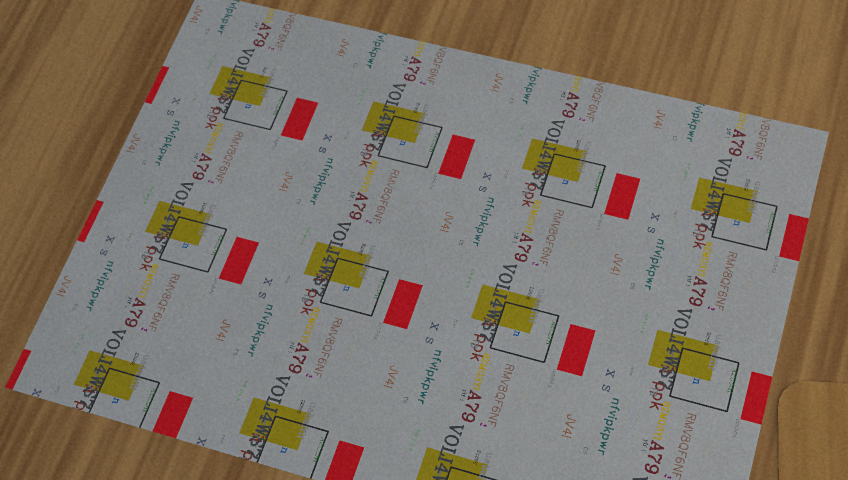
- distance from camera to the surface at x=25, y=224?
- Close to 61.2 cm.
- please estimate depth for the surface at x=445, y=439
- About 55.0 cm from the camera.
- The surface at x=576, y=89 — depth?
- It's about 62.2 cm away.
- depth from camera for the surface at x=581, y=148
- About 60.7 cm from the camera.
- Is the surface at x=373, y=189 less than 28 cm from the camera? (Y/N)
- N
